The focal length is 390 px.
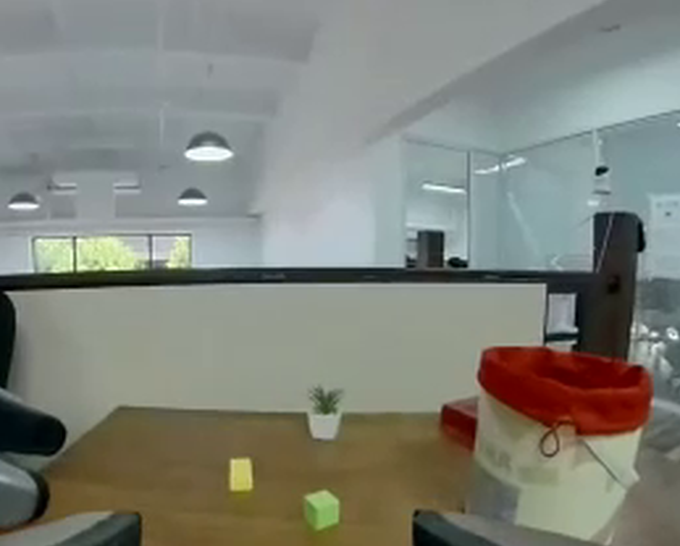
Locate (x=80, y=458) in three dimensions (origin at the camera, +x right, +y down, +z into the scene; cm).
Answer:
(-39.7, 28.4, 48.6)

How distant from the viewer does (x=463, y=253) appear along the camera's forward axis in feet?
14.32

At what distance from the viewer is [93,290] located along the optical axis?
70.1 centimetres

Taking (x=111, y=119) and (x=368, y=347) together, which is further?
(x=111, y=119)

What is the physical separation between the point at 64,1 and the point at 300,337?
406.9cm

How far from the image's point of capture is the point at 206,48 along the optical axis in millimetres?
3898

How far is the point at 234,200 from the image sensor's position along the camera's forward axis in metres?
5.91

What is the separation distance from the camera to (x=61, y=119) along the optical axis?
14.009 ft

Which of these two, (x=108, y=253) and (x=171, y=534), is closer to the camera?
(x=171, y=534)

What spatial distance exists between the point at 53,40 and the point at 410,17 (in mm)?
3454

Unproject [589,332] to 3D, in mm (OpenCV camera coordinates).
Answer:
(1011, 215, 1497)

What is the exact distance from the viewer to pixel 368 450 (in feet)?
1.99

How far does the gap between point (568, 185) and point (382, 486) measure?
13.335 ft

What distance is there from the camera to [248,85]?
4606mm

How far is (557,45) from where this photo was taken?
184.6 cm

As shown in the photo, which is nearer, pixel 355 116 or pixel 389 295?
pixel 389 295

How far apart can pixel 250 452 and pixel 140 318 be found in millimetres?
373

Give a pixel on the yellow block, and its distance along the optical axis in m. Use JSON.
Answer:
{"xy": [240, 476], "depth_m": 0.473}
